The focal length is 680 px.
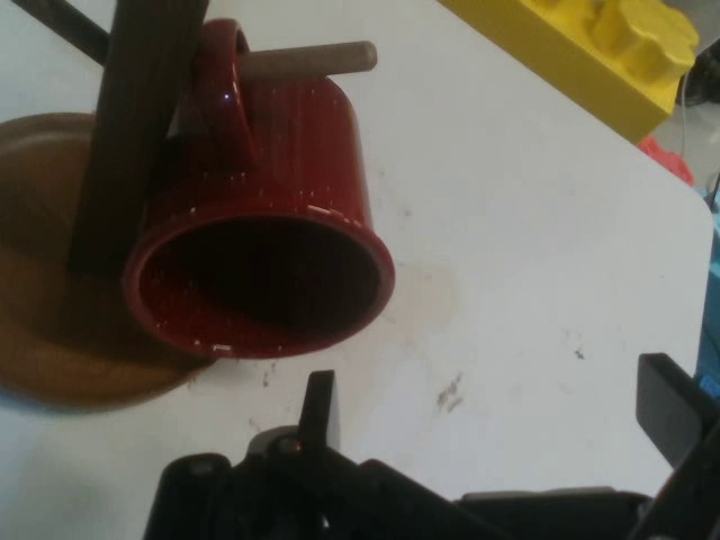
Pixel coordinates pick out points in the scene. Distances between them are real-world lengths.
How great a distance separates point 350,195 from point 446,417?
0.543 ft

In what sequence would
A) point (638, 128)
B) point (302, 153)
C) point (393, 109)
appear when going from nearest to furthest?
point (302, 153) → point (393, 109) → point (638, 128)

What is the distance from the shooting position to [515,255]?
446 millimetres

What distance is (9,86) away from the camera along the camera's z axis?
35.2 centimetres

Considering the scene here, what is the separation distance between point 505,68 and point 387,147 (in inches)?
6.36

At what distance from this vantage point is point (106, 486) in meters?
0.28

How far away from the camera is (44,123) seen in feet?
1.08

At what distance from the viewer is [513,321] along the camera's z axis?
0.42 m

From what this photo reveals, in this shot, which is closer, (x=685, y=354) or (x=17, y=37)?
(x=17, y=37)

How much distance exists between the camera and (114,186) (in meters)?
0.25

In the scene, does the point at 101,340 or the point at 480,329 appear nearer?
the point at 101,340

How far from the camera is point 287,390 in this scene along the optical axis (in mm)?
333

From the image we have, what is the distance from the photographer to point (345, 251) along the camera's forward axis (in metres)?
0.28

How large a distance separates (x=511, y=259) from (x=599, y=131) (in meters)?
0.18

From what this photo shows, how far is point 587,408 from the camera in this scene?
0.41 metres

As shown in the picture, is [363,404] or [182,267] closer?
[182,267]

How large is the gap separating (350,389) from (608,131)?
34.7 cm

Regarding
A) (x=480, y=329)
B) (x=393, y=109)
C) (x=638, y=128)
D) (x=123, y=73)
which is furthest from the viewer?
(x=638, y=128)

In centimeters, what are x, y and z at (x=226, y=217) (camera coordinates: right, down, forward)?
(-4.3, -1.6, 21.8)

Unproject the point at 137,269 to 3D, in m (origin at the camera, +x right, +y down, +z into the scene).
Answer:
(-0.077, 0.000, 0.235)

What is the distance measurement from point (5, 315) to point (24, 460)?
0.195ft

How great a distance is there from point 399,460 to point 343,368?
2.11 inches

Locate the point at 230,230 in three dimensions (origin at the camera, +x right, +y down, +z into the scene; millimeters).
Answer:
(-63, -19, 326)
